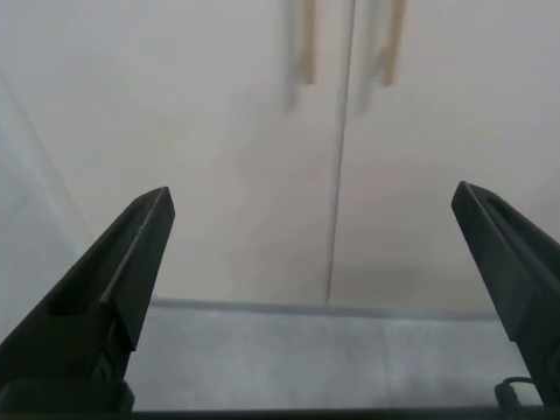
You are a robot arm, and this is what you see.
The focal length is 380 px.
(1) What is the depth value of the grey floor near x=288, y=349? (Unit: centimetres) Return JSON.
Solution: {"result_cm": 82.1}
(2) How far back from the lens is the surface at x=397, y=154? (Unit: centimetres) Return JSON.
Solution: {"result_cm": 49.3}
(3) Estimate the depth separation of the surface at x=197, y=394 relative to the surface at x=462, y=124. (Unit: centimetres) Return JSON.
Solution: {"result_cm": 31.0}
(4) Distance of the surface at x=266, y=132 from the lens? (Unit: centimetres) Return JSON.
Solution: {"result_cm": 48.6}
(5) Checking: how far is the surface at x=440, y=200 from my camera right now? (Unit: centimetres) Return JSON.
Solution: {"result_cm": 53.9}
